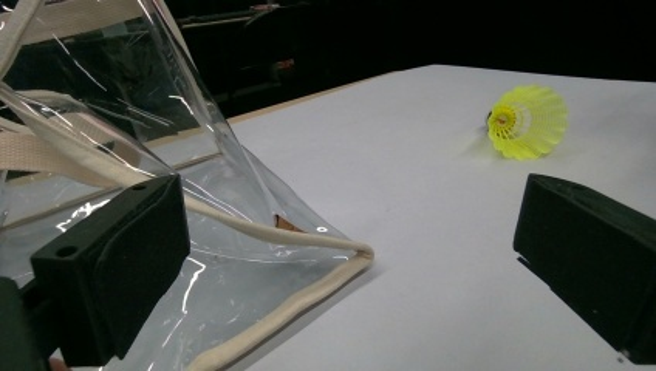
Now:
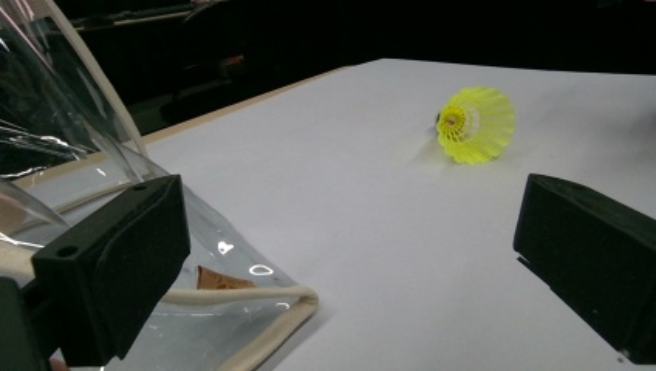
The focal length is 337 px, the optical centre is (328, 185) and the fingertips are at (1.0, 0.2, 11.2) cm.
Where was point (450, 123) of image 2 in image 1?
[501, 122]
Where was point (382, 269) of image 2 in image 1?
[431, 240]
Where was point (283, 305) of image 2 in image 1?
[342, 258]
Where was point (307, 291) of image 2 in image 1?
[364, 246]
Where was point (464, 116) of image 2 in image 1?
[515, 116]
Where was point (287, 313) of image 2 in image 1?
[346, 263]
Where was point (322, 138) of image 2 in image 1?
[375, 131]
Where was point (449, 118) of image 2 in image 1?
[500, 117]
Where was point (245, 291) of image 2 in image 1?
[314, 236]
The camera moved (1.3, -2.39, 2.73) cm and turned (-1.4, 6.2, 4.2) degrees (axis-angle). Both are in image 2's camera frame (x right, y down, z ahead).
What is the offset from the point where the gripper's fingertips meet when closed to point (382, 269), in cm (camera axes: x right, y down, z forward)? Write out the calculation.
Match in image 1: (431, 240)
Lens distortion: small
Corrected for the turn = (431, 240) rotated by (1.4, -6.2, -4.2) degrees = (395, 224)
Disparity in y = 224 - 269 = -45 px
Pixels from centre = 224 - 185 = 39 px
Depth = (focal length · move down - pixels from centre · move ahead) / disparity = (337 · (-2.39) - 39 · 2.73) / (-45) = (-805.43 - 106.47) / (-45) = -911.9 / (-45) = 20.3 cm
Right of the camera = (x - centre x) · depth / focal length = (382 - 328) · 20.3 / 337 = 3.3 cm
Down from the camera = (y - centre y) · depth / focal length = (269 - 185) · 20.3 / 337 = 5.1 cm
Offset = (right, down, depth) - fingertips = (3.3, 5.1, 20.3) - (1.0, 0.2, 11.2) = (2.3, 4.9, 9.1) cm
Would closing now pinch that exact spot? no
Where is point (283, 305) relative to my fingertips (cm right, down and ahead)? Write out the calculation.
Match in image 1: (342, 258)
Lens distortion: small
Corrected for the turn = (342, 258) rotated by (1.4, -6.2, -4.2) degrees = (311, 250)
Disparity in y = 250 - 305 = -55 px
Pixels from centre = 250 - 185 = 65 px
Depth = (focal length · move down - pixels from centre · move ahead) / disparity = (337 · (-2.39) - 65 · 2.73) / (-55) = (-805.43 - 177.45) / (-55) = -982.88 / (-55) = 17.9 cm
Right of the camera = (x - centre x) · depth / focal length = (283 - 328) · 17.9 / 337 = -2.4 cm
Down from the camera = (y - centre y) · depth / focal length = (305 - 185) · 17.9 / 337 = 6.4 cm
Offset = (right, down, depth) - fingertips = (-2.4, 6.4, 17.9) - (1.0, 0.2, 11.2) = (-3.4, 6.2, 6.7) cm
Would closing now pinch that exact spot? no
